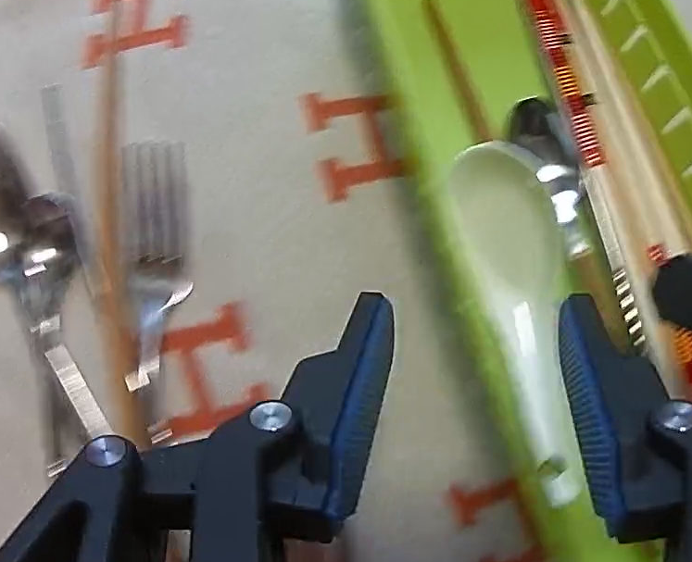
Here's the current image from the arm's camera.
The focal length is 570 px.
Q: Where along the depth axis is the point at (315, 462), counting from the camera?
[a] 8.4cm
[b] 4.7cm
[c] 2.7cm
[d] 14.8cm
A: a
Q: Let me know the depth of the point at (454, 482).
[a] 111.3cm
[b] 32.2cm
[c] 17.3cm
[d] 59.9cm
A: c
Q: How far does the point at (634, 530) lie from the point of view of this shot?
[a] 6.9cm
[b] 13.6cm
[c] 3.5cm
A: a
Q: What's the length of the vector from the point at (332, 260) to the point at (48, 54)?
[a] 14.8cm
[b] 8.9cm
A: a
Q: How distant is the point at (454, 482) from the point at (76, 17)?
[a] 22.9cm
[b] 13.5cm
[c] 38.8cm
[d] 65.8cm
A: a
